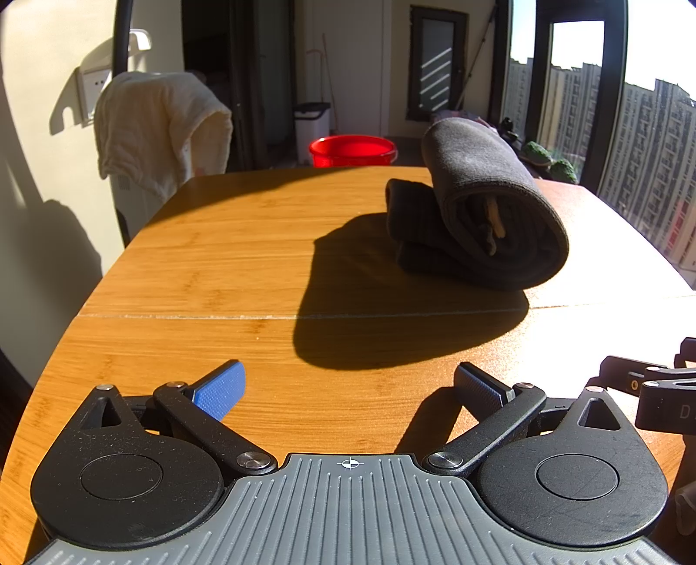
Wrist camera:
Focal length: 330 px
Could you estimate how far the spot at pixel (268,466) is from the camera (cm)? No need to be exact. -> 6 cm
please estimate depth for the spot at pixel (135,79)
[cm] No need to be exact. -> 29 cm
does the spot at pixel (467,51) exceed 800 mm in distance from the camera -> Yes
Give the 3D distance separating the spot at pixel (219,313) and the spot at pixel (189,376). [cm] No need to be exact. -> 5 cm
